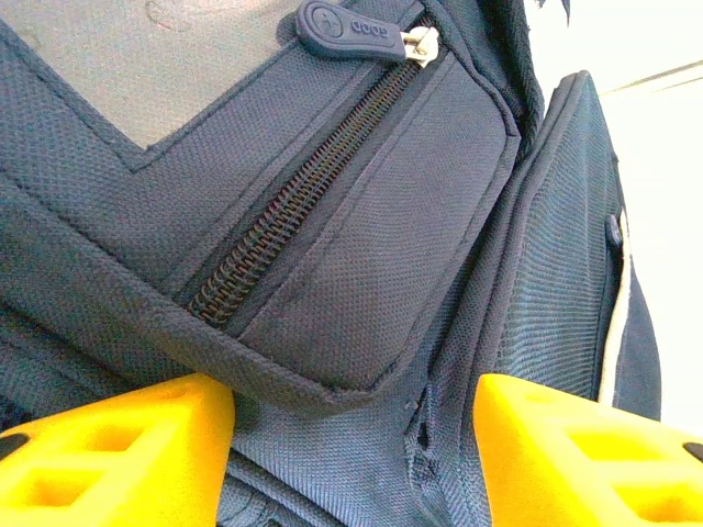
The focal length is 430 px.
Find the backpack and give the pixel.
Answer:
[361, 253]

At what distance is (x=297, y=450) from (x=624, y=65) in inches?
27.92

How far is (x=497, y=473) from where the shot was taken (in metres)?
0.082

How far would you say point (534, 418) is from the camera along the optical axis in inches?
2.76

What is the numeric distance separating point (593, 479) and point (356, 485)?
7.2 centimetres

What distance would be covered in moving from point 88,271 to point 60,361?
2.0 cm

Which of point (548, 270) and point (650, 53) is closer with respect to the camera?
point (548, 270)

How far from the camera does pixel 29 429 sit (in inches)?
2.60

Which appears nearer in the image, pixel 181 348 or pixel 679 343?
pixel 181 348

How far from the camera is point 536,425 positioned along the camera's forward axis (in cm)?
6.8

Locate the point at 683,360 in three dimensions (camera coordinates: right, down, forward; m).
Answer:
(0.433, 0.128, 0.551)

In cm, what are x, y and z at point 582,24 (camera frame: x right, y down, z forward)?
(28.5, -29.0, 52.0)

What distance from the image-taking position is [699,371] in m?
0.540

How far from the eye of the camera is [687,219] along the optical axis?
22.35 inches

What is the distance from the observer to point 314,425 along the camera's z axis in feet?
0.342

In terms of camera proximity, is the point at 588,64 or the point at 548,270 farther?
the point at 588,64

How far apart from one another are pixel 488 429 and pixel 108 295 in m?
0.076

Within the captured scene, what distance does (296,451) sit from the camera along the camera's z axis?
0.101 m
